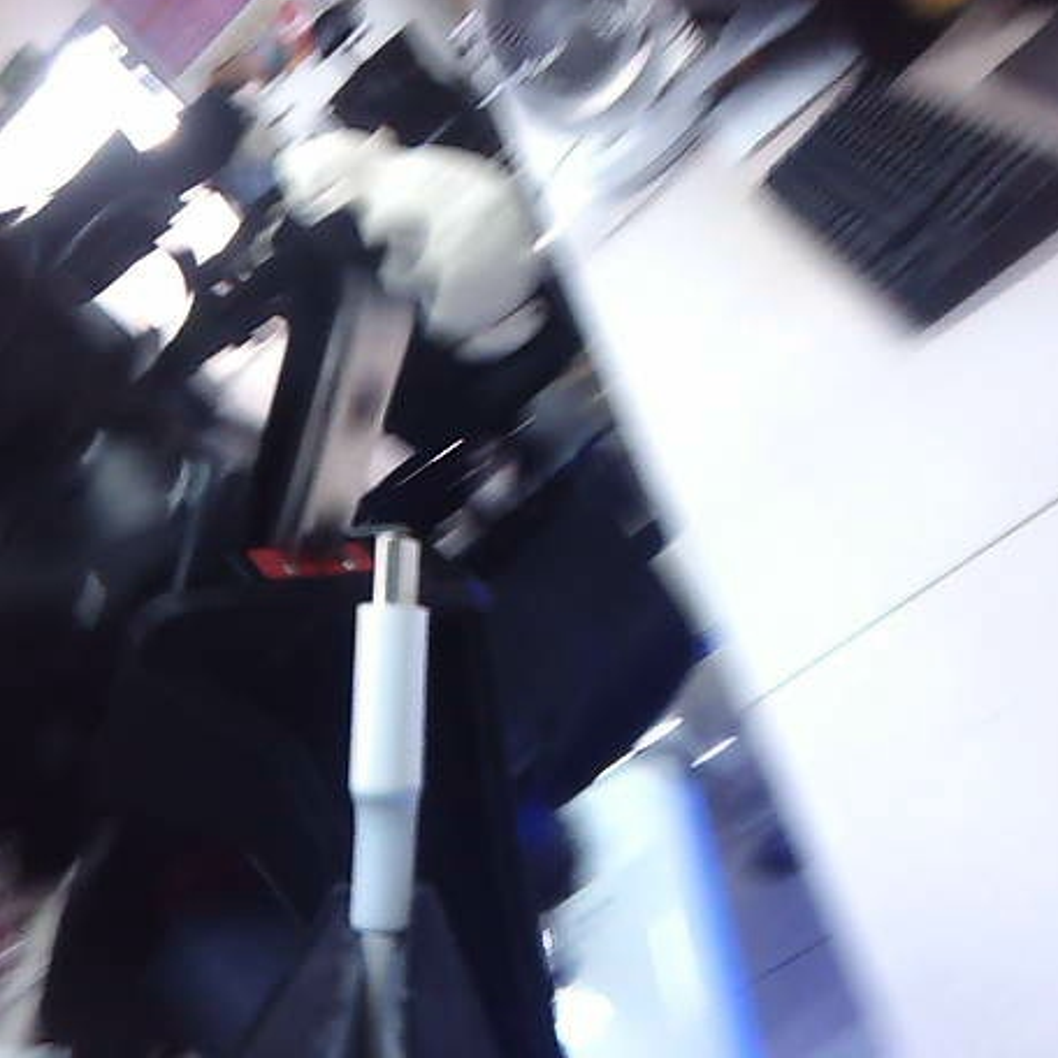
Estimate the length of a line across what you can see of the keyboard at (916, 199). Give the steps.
True span ~ 12.6 cm
Edge pixels: (855, 265), (983, 128)
Span in pixels = sqrt((983 - 855)**2 + (265 - 128)**2) = 187 px
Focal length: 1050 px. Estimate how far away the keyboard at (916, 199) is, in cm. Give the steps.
Distance = focal length * true span / span in pixels = 1050 * 12.6 / 187 = 70.7 cm
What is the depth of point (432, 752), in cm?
15.4
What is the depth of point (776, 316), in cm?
84.2
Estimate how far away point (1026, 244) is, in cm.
66.2
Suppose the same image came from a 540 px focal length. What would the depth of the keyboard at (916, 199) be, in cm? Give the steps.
Distance = focal length * true span / span in pixels = 540 * 12.6 / 187 = 36.4 cm
